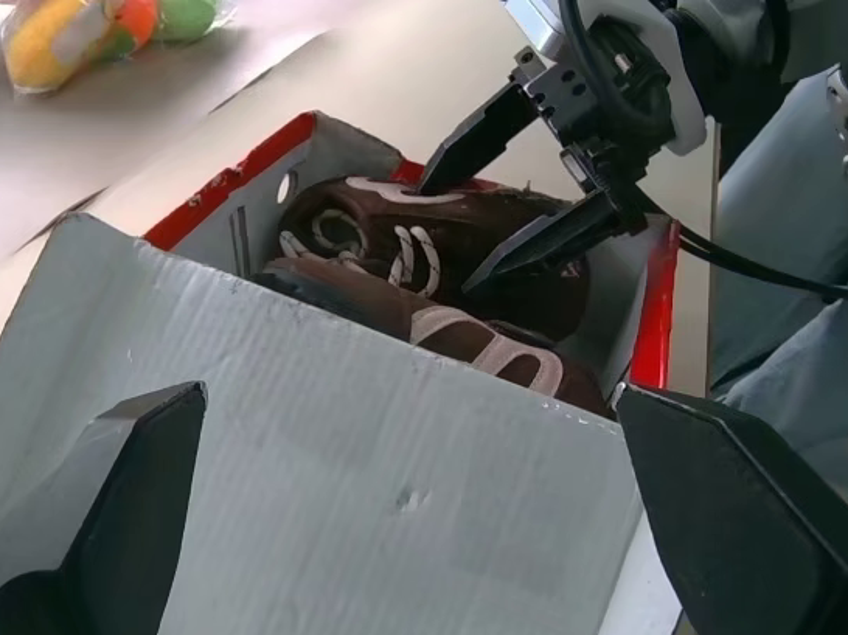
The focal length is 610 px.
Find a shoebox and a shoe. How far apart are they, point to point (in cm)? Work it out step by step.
Shoebox: at (415, 527), depth ~ 15.6 cm
Shoe: at (347, 291), depth ~ 20.8 cm
Offset in the image plane ~ 7.0 cm
Depth offset = 20.8 - 15.6 = 5.2 cm
Total distance = sqrt(offset in the image plane**2 + depth offset**2) = sqrt(7.0**2 + 5.2**2) = 8.7 cm
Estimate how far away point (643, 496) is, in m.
0.096
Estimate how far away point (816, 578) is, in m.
0.060
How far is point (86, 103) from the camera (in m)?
0.428
